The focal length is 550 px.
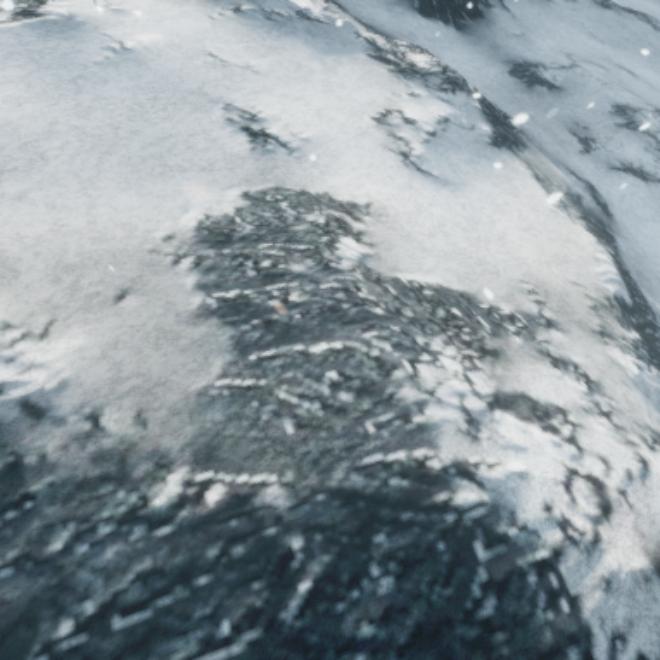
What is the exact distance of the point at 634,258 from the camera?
3975 mm

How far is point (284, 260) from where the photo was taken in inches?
89.1

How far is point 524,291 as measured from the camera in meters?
2.51

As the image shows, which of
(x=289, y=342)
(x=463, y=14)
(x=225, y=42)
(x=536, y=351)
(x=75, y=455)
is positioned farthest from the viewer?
(x=463, y=14)

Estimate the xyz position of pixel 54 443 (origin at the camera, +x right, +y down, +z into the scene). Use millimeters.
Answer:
(-790, 319, 1630)

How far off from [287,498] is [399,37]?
551cm

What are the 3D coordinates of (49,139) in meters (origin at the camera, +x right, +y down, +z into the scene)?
(-1.35, -0.92, 2.64)

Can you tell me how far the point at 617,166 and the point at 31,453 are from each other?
525cm

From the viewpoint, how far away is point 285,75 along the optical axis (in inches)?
142

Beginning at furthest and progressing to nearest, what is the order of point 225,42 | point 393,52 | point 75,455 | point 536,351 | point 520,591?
point 393,52
point 225,42
point 536,351
point 75,455
point 520,591

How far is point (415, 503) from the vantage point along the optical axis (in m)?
1.51

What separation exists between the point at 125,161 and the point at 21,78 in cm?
84

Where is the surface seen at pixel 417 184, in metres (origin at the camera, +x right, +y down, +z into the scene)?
(0.50, -0.84, 3.09)

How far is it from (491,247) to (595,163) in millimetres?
2844

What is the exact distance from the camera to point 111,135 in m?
2.77

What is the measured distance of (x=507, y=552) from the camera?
4.72 feet

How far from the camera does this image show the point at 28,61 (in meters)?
2.99

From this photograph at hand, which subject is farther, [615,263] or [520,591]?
[615,263]

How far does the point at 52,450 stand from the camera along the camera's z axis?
162 cm

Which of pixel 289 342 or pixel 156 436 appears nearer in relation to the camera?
pixel 156 436

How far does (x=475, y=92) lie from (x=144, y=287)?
3.39m

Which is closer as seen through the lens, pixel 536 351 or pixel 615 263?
pixel 536 351

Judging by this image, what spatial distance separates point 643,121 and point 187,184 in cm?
543
